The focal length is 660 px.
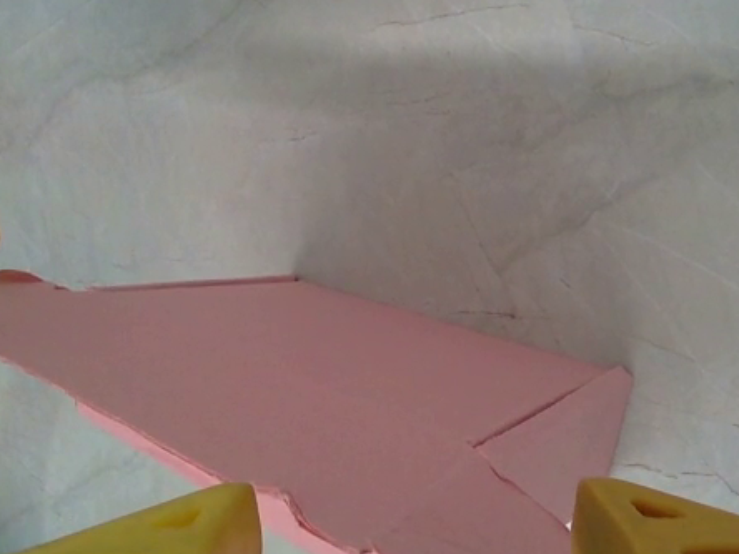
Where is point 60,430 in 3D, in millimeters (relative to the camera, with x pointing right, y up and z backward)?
(-199, -99, -432)

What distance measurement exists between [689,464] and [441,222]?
120 millimetres

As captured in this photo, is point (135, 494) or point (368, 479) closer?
point (368, 479)

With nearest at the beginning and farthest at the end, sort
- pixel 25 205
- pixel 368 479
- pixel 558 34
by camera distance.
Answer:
pixel 368 479 → pixel 558 34 → pixel 25 205

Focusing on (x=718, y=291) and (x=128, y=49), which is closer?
(x=718, y=291)

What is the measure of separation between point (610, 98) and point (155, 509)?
0.19 metres

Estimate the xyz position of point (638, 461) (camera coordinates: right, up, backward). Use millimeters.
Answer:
(89, -61, -211)

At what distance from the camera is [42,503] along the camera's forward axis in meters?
0.45

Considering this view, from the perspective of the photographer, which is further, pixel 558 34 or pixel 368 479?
pixel 558 34

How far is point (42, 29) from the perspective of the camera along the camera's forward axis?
1.373ft

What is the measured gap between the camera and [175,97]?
34.3 centimetres

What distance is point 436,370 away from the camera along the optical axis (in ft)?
0.65

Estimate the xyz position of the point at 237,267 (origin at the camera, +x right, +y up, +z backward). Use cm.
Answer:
(-6.4, 0.5, -32.2)

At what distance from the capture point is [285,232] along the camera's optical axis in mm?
301

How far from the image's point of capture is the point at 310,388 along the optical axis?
170 millimetres

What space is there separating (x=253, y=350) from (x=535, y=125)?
0.12 m

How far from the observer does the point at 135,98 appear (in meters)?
0.36

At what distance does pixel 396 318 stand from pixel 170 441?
0.13 meters

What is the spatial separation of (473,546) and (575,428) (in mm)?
70

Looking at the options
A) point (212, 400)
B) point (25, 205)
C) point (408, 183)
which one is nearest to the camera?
point (212, 400)

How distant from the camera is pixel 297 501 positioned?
116 mm

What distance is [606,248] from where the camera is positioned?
21.4 cm

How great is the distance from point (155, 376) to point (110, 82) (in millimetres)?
272
